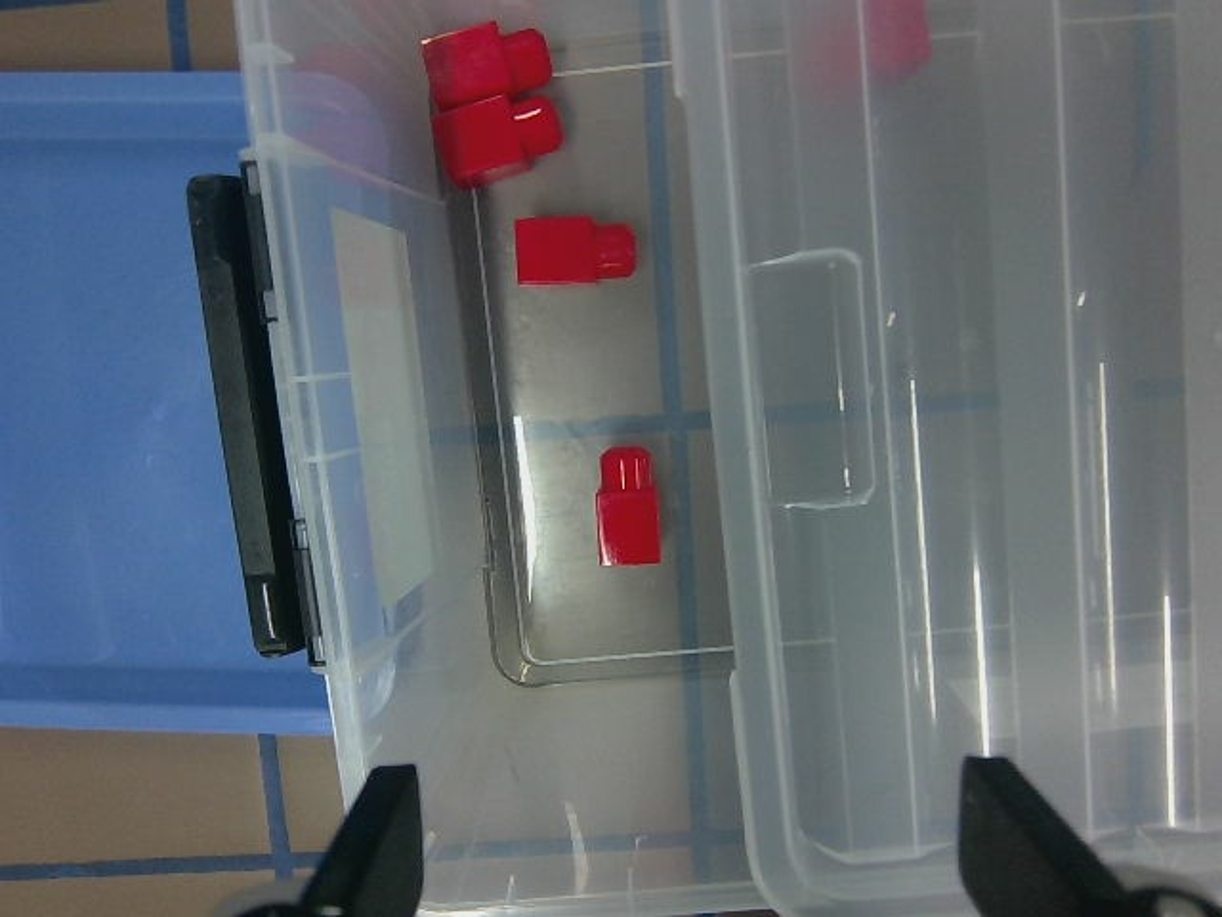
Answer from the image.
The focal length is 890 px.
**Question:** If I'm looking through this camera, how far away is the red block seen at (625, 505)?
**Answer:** 434 mm.

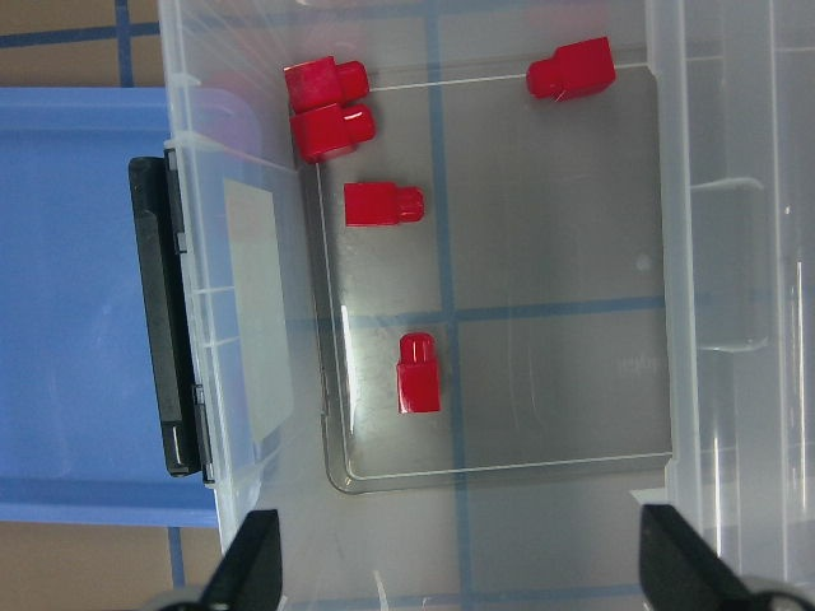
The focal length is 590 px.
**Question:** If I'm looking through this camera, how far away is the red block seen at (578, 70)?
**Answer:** 424 mm.

